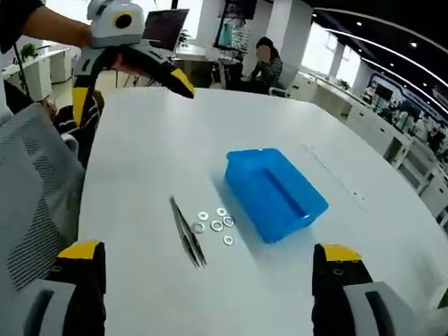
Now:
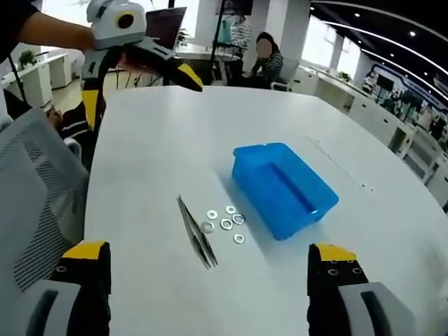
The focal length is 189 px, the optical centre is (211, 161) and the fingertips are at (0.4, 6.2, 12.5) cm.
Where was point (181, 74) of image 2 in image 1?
[173, 79]
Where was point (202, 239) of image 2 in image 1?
[192, 239]
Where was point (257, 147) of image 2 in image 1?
[251, 152]
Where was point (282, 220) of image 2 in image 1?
[272, 224]
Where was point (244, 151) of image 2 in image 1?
[238, 155]
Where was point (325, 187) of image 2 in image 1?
[316, 193]
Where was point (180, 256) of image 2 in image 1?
[172, 255]
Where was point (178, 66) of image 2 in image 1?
[171, 71]
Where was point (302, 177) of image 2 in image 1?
[294, 183]
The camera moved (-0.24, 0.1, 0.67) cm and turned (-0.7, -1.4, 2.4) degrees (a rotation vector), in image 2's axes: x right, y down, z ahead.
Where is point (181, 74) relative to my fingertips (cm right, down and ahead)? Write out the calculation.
In image 1: (173, 79)
Lens distortion: small
With the camera's turn undone = (173, 79) rotated by (0.7, 1.4, -2.4) degrees = (174, 78)
Parallax in x = 174 − 181 = -7 px, too small to triangulate
Depth by eye ≈ 24.1 cm
Right of the camera ≈ -4.3 cm
Down from the camera ≈ -12.1 cm
From the fingertips = (right, down, depth) − fingertips = (-4.3, -12.1, 24.1) − (0.4, 6.2, 12.5) = (-4.7, -18.3, 11.6) cm
Between the fingers? no
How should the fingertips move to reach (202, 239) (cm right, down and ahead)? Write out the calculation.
In image 1: (192, 239)
Lens distortion: small
With the camera's turn undone = (192, 239) rotated by (0.7, 1.4, -2.4) degrees = (200, 237)
Parallax in x = 200 − 202 = -2 px, too small to triangulate
Depth by eye ≈ 23.3 cm
Right of the camera ≈ -1.2 cm
Down from the camera ≈ 10.3 cm
From the fingertips = (right, down, depth) − fingertips = (-1.2, 10.3, 23.3) − (0.4, 6.2, 12.5) = (-1.6, 4.1, 10.8) cm
Between the fingers? no
